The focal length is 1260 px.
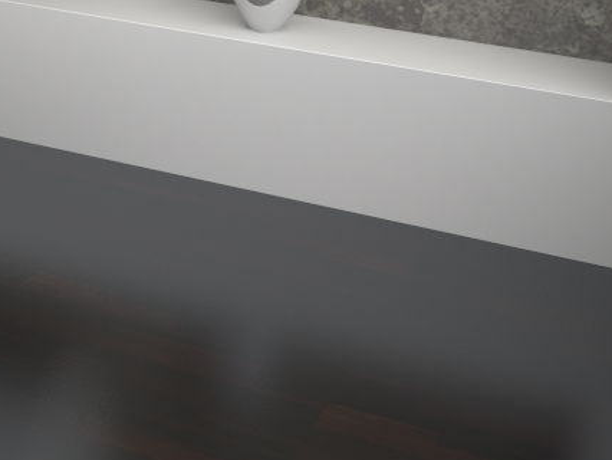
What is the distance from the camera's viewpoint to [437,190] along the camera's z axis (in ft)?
9.94

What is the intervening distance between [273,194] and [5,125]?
2.55 feet

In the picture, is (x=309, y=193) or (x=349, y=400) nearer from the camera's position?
(x=349, y=400)

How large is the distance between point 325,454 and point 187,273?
665 millimetres

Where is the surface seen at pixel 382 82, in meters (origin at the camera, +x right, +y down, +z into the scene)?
(0.18, -0.34, 2.96)

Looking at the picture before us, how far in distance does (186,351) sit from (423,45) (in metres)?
1.04

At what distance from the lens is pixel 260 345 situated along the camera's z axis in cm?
254

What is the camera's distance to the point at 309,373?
8.10ft

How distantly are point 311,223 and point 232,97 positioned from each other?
14.4 inches

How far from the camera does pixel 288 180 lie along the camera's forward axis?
10.3ft

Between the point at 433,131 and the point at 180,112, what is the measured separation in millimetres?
641

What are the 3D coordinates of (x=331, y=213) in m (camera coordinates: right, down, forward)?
(0.06, -0.04, 3.11)

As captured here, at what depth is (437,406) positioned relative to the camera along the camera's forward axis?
2.41 meters

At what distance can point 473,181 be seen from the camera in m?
2.99

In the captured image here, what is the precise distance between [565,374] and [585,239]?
50cm

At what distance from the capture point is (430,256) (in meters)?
2.95

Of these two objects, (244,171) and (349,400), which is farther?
(244,171)

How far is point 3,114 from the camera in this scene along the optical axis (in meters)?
3.35

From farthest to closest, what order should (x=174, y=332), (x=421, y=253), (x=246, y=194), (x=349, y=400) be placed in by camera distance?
(x=246, y=194) → (x=421, y=253) → (x=174, y=332) → (x=349, y=400)

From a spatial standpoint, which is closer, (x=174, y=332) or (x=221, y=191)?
(x=174, y=332)

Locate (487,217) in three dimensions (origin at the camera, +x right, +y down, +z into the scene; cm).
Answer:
(42, -3, 302)

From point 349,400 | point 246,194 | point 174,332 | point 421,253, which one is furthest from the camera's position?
point 246,194

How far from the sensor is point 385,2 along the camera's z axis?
318 cm
